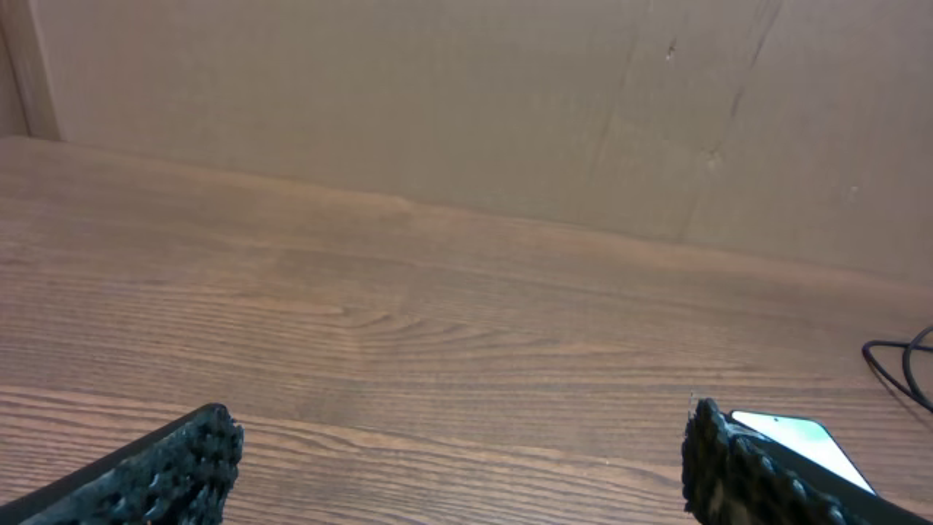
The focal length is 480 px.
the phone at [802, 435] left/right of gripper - right
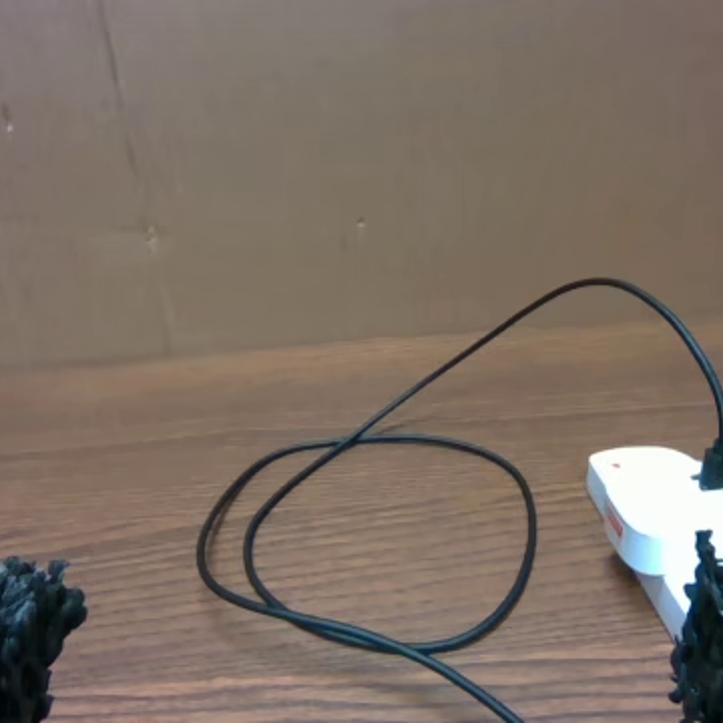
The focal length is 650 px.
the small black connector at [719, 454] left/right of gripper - right
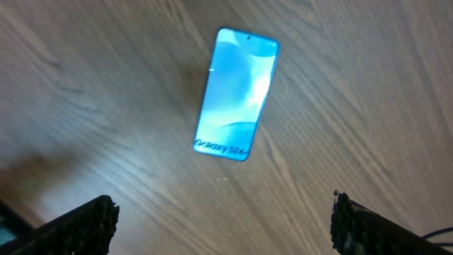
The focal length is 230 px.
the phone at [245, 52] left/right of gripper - right
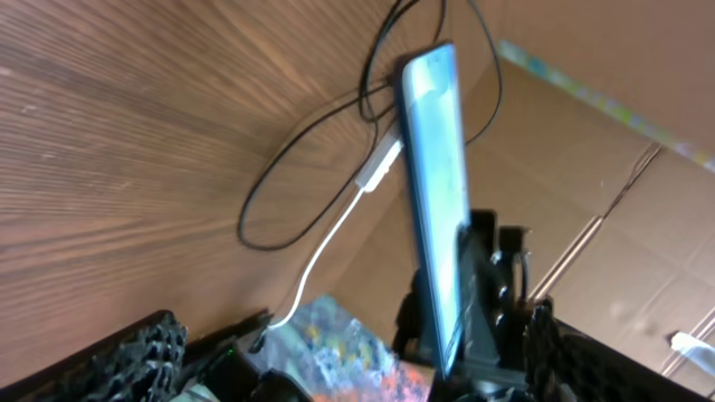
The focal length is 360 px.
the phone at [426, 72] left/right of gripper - right
